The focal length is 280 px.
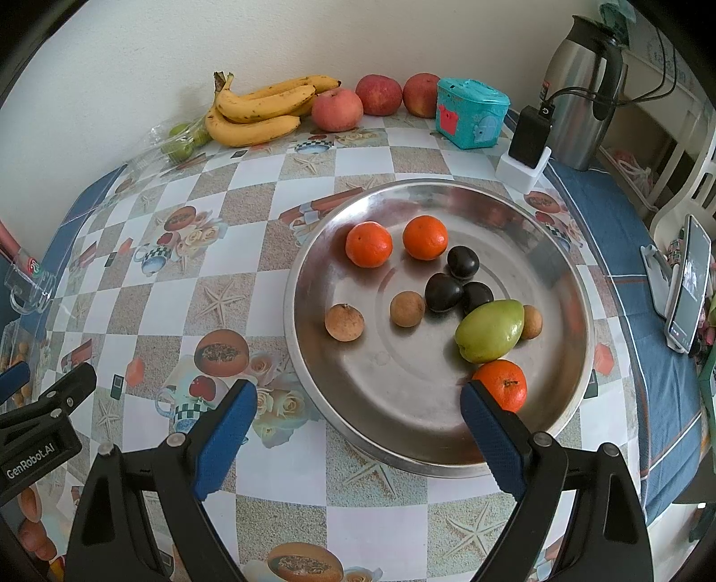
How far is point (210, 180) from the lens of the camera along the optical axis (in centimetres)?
30.5

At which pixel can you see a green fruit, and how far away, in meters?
(490, 331), 0.156 meters

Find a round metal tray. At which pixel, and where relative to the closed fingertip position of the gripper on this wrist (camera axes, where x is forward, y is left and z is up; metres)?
(564, 278), offset (0.052, -0.173, 0.061)

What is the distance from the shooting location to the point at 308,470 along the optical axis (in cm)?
15.8

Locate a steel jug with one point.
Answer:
[574,67]

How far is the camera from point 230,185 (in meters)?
0.292

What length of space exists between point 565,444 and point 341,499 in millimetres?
171

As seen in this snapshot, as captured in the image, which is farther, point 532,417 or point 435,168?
point 435,168

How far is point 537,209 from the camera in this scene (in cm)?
24.8

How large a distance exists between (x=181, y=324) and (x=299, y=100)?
33.1cm

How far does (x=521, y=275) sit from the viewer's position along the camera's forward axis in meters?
0.211

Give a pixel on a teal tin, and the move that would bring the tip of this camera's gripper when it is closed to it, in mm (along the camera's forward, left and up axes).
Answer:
[472,114], offset (121, -139, 270)

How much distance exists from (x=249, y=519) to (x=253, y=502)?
0.015 metres

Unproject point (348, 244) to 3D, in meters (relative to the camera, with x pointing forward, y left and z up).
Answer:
(0.210, 0.006, 0.049)

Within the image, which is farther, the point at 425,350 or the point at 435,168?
the point at 435,168

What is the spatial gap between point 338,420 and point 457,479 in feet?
0.306

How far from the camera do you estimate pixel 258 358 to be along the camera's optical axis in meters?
0.196

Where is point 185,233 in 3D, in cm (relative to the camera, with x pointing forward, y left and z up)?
(26.6, 20.0, 8.6)

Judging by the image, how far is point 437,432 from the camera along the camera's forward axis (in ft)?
0.530

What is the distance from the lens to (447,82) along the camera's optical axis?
0.244m

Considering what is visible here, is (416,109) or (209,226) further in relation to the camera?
(416,109)
